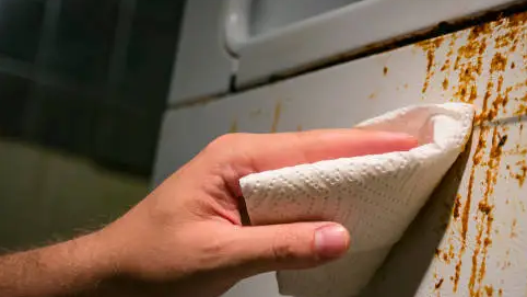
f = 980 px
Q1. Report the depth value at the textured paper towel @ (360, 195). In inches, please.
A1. 22 in or so.

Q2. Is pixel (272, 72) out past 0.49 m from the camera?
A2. Yes

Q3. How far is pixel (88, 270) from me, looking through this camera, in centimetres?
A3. Maybe 60 cm.

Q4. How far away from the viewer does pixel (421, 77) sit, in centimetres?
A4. It's 62 cm away.

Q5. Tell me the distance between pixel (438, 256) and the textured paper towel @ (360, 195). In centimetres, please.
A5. Close to 6 cm.

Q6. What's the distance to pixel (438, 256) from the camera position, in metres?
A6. Its depth is about 0.58 m.

